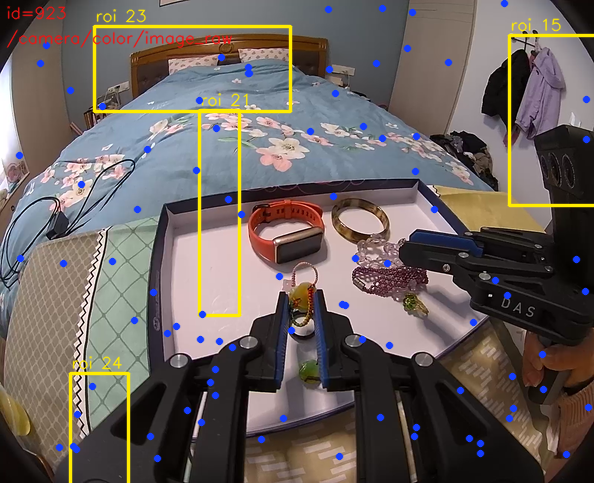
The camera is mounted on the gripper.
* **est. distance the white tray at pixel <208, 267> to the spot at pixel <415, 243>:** 160 mm.
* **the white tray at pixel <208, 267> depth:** 177 mm.
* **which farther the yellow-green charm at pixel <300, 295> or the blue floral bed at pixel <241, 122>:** The blue floral bed.
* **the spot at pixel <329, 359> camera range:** 74 mm.
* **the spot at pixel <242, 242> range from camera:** 200 mm.
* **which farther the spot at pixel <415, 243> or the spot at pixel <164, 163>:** The spot at pixel <164, 163>.
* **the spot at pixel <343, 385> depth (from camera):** 66 mm.
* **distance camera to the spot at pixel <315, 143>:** 542 mm.
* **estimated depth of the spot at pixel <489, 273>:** 88 mm.
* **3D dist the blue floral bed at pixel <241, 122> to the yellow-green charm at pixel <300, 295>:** 569 mm.
